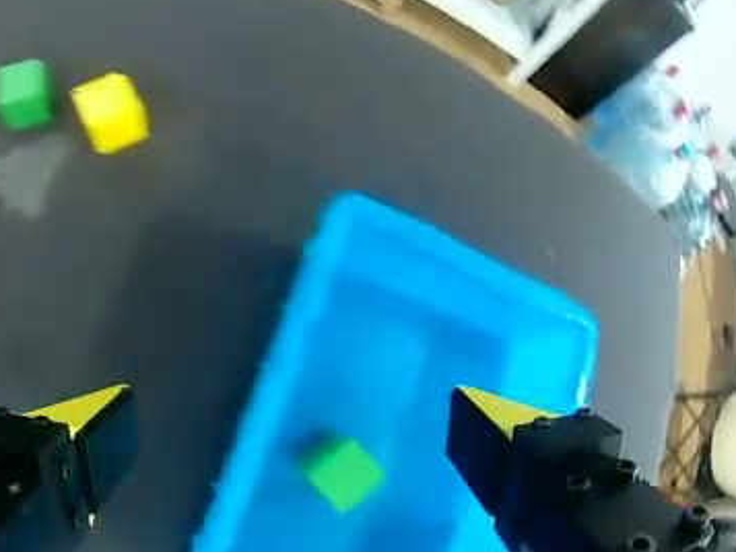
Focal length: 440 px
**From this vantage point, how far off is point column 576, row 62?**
130.4cm

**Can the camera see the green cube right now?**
Yes

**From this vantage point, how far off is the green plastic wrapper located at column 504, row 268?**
Not in frame

